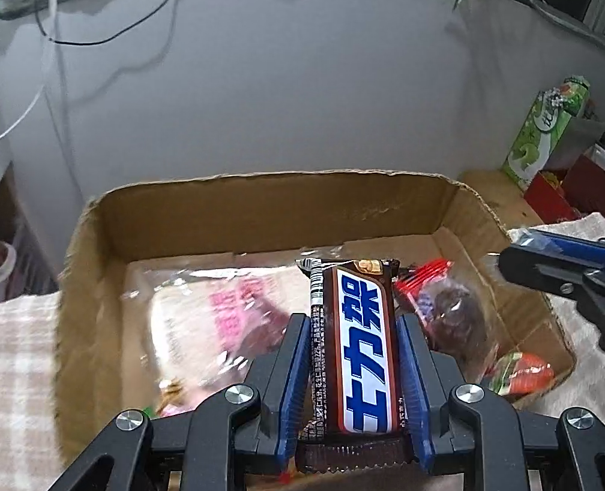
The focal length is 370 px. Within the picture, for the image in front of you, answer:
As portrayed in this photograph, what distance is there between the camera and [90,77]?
46.2 centimetres

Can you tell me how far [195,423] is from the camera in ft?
0.24

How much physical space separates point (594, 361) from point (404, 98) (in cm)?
56.3

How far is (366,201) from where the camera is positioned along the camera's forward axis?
0.26 m

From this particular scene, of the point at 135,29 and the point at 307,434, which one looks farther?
the point at 135,29

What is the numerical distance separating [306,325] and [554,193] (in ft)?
2.69

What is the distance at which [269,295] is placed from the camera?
191 millimetres

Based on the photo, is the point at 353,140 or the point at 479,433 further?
the point at 353,140

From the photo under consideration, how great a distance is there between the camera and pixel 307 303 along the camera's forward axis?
7.78 inches

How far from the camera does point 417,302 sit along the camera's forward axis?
0.19 meters

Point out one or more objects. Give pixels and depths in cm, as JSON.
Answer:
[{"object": "dark snack packet", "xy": [452, 311], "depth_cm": 18.8}, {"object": "brown chocolate bar", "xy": [366, 359], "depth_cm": 10.6}, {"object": "green carton", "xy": [548, 124], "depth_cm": 68.9}, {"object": "cardboard box", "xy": [266, 202], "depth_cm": 23.8}]

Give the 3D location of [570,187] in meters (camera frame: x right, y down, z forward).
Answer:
(0.593, -0.126, 0.659)

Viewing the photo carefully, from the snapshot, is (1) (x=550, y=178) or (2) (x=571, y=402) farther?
(1) (x=550, y=178)

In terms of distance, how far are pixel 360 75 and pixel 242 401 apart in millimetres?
610

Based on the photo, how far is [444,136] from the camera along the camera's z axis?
0.73m

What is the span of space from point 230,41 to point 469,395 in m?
0.56

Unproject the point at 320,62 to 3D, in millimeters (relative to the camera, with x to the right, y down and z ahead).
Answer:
(22, -298, 549)

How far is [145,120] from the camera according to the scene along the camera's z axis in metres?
0.55
